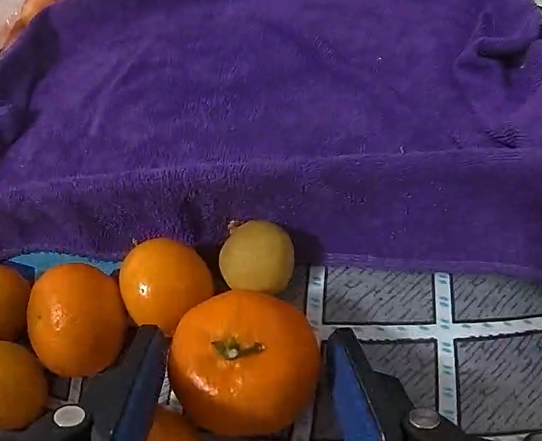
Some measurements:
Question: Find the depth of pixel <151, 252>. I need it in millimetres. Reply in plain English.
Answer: The estimated depth of pixel <151, 252> from the camera is 129 millimetres.

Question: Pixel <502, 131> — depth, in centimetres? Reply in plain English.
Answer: The estimated depth of pixel <502, 131> from the camera is 13.9 centimetres.

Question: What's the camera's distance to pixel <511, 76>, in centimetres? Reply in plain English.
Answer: Pixel <511, 76> lies at roughly 15.5 centimetres from the camera.

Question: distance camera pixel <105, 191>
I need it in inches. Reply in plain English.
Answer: Relative to the camera, pixel <105, 191> sits at a depth of 5.4 inches.

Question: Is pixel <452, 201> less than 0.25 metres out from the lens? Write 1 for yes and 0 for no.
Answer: 1

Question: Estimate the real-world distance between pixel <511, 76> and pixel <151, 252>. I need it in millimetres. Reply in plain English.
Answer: distance from pixel <511, 76> to pixel <151, 252> is roughly 164 millimetres

